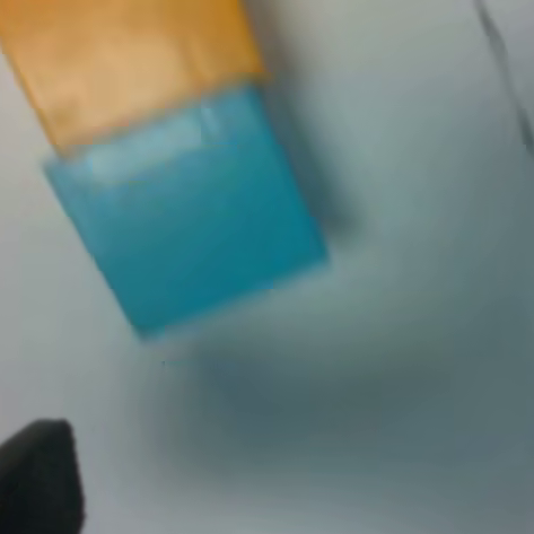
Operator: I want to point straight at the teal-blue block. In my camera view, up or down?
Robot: It's up.
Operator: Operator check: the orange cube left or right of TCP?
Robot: Should be left.
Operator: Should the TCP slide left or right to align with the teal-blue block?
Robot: Easy: left.
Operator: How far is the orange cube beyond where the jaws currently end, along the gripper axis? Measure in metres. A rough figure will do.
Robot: Roughly 0.03 metres ahead of the tips.
